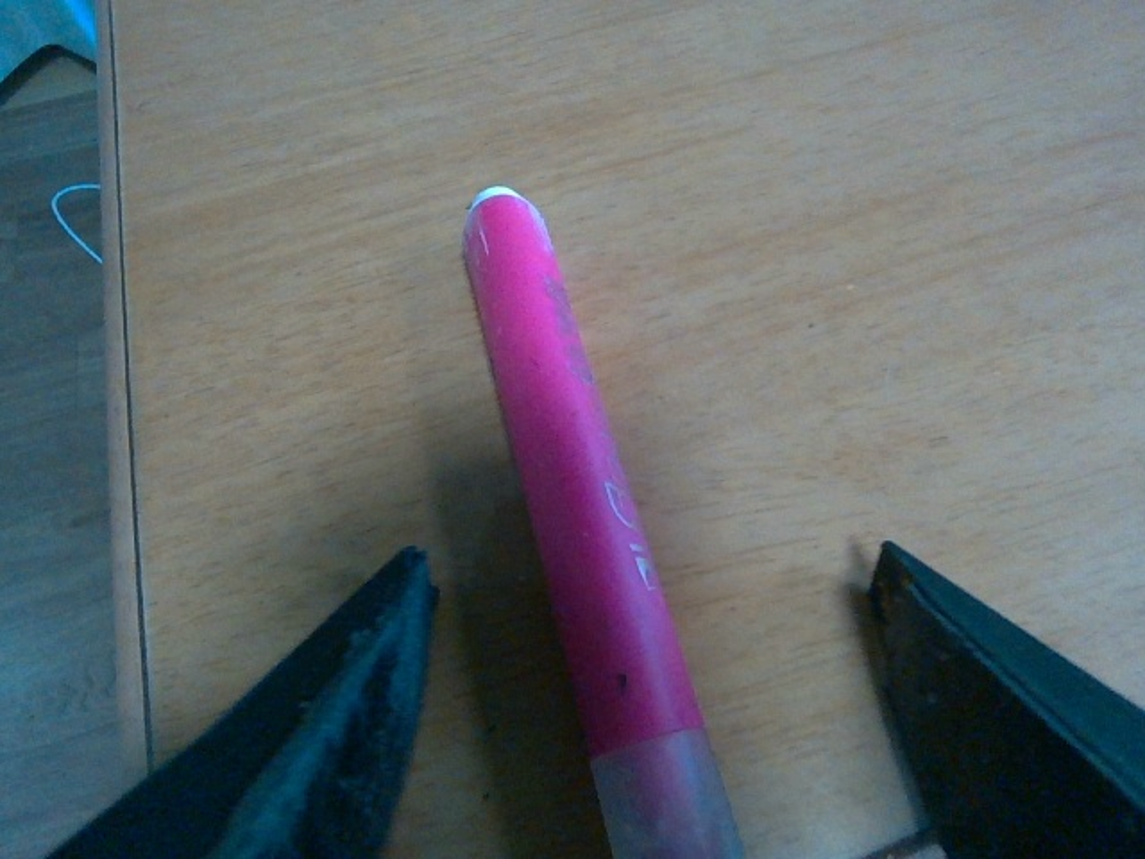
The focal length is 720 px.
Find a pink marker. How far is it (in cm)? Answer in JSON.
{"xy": [666, 806], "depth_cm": 8.3}
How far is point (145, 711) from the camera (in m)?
0.103
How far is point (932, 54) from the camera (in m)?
0.170
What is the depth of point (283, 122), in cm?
16.5
